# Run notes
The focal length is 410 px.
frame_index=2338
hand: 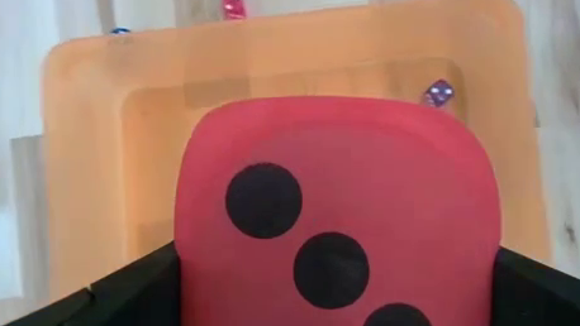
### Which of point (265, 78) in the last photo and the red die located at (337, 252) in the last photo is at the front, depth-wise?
The red die located at (337, 252) in the last photo

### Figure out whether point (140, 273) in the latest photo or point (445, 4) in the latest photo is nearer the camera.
Point (140, 273) in the latest photo

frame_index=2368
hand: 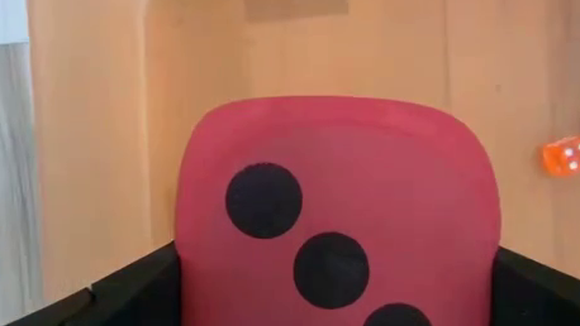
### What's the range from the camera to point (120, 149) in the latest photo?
~194 millimetres

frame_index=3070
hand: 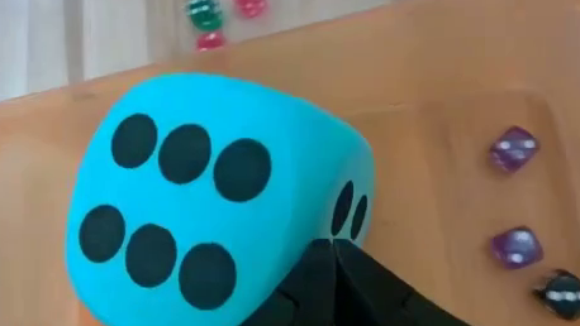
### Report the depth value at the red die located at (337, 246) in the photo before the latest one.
~89 millimetres

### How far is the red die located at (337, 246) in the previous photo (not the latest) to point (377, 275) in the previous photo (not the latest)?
~11 millimetres

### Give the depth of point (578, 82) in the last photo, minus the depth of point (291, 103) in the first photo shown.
71 millimetres

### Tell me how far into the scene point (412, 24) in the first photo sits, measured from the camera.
~235 millimetres

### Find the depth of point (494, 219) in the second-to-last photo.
~91 millimetres

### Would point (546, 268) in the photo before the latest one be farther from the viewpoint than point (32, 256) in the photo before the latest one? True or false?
False

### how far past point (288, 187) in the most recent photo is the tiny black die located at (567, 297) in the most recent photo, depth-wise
~37 millimetres

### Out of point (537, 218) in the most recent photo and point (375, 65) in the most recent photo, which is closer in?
Point (537, 218) in the most recent photo

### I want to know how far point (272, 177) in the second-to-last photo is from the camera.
~90 millimetres

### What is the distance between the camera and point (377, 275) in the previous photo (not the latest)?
~89 millimetres

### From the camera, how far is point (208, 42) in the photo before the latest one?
~192 millimetres

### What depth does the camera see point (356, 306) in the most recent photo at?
~74 millimetres

